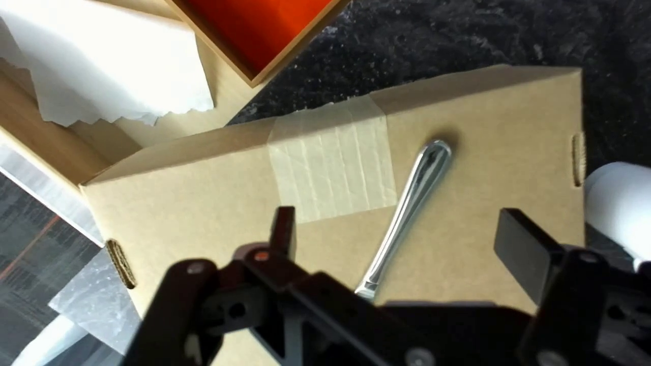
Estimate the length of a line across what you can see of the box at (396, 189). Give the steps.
Actual size ≈ 32.5 cm
Edge pixels: (82, 191), (582, 188)
Size in the image = √((582 − 82)² + (191 − 188)²) = 500 px
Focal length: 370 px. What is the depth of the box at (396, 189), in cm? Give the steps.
Depth = focal length × actual size ÷ size in the image = 370 × 32.5 ÷ 500 = 24.1 cm
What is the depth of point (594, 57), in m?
0.305
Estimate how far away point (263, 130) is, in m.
0.262
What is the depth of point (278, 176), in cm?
23.7
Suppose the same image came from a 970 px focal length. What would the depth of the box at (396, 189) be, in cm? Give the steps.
Depth = focal length × actual size ÷ size in the image = 970 × 32.5 ÷ 500 = 63.0 cm
